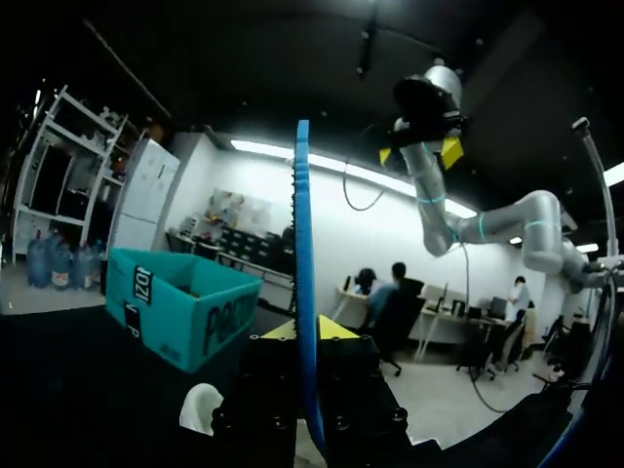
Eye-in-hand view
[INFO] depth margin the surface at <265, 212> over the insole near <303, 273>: 9.9 feet
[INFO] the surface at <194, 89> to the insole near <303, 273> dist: 13.2 feet
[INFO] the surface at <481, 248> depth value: 9.9 feet
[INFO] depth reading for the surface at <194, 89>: 7.9 feet
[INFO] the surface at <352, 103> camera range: 8.0 feet
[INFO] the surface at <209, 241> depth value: 9.6 feet
